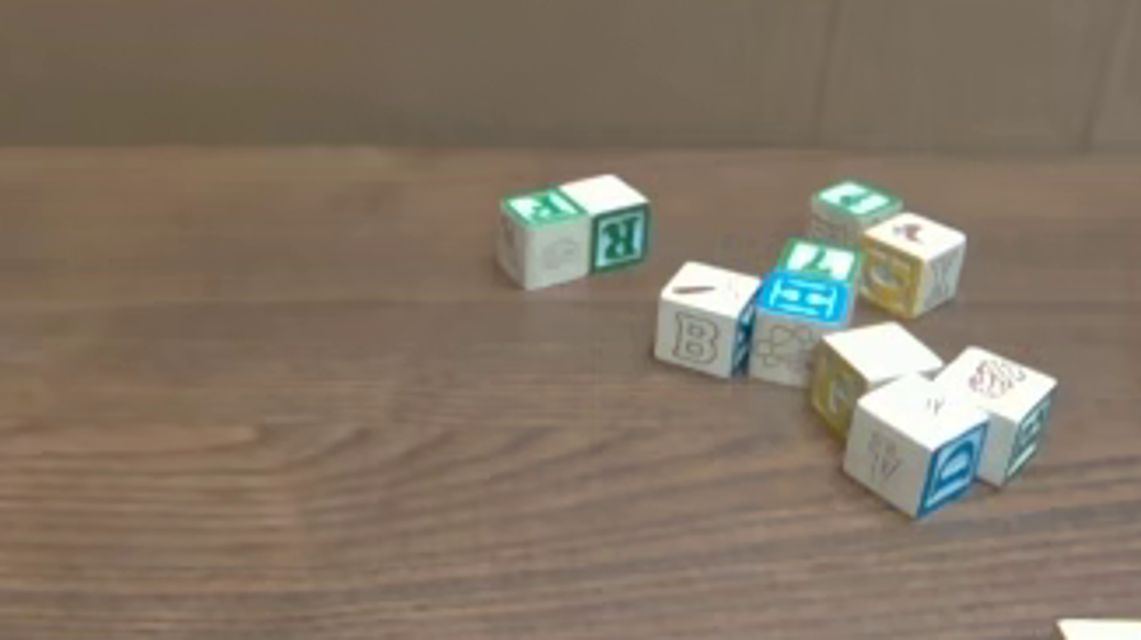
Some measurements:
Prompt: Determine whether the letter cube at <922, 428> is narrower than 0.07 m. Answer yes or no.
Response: Yes.

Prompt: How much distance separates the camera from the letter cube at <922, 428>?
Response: 0.347 m.

